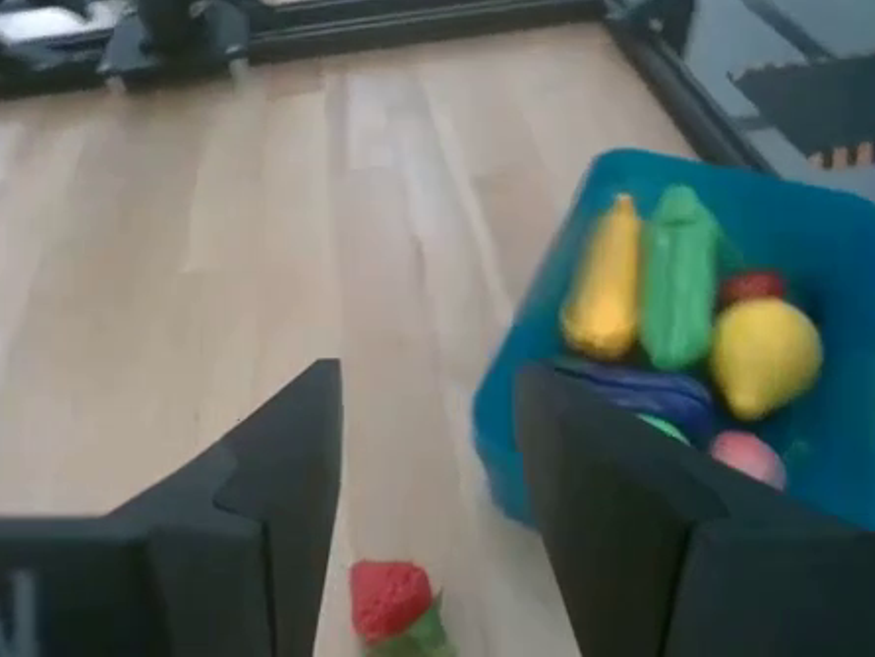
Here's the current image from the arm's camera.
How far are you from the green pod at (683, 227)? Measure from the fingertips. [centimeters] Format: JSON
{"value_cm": 23.8}
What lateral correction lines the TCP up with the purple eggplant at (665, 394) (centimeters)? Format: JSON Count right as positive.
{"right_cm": 11.3}
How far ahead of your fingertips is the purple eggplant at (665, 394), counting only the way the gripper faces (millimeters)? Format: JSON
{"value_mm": 137}
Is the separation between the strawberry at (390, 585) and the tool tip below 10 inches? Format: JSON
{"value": true}
